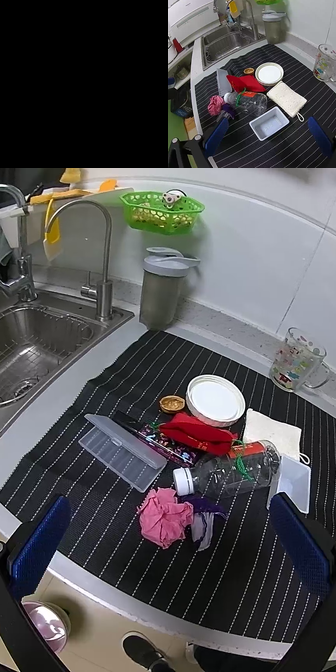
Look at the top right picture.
Say which is nearer to the lens: point (x=300, y=141) or point (x=226, y=17).
A. point (x=226, y=17)
B. point (x=300, y=141)
-> B.
How far off is point (x=245, y=83) from point (x=257, y=76)?
A. 5.5 cm
B. 3.4 cm
-> A.
Tell me the distance from the viewpoint to point (x=264, y=86).
A. 58.7 cm
B. 202.5 cm
C. 31.6 cm
D. 109.0 cm
-> C.
Which one's further back, point (x=315, y=163) or point (x=257, y=76)?
A. point (x=257, y=76)
B. point (x=315, y=163)
-> A.
Hey, which is nearer the camera, point (x=245, y=83) or point (x=290, y=117)?
A. point (x=290, y=117)
B. point (x=245, y=83)
-> A.
Using depth, how far is point (x=264, y=86) from point (x=290, y=117)?
A. 6.6 cm
B. 3.3 cm
C. 13.2 cm
-> C.
